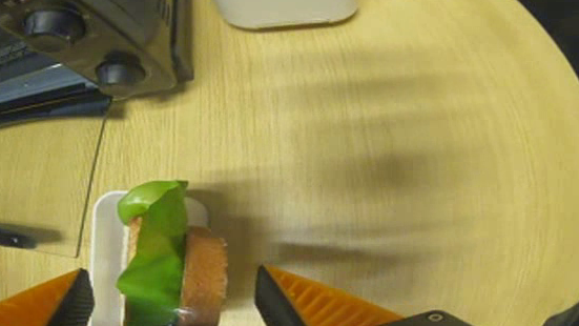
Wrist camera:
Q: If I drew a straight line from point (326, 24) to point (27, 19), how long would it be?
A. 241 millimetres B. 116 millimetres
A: A.
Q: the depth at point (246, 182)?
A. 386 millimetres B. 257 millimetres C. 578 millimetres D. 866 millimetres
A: B.
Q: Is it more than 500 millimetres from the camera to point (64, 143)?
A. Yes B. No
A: B.
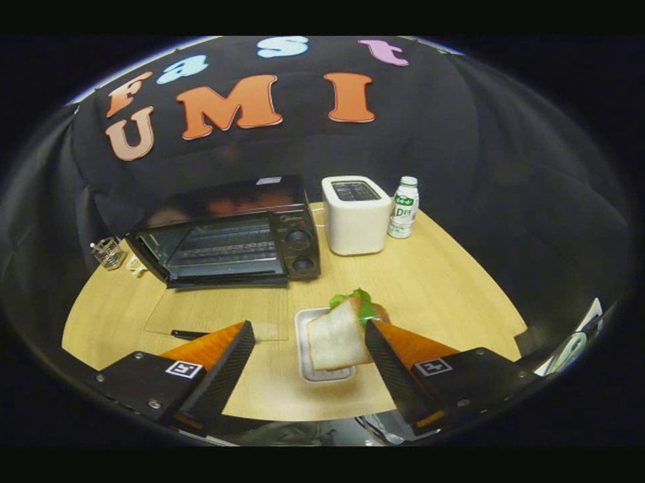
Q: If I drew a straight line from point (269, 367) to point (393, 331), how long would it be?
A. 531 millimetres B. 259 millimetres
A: B.
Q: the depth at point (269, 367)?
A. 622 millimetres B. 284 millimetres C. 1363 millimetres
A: B.
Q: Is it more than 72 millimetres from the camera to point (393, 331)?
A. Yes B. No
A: A.
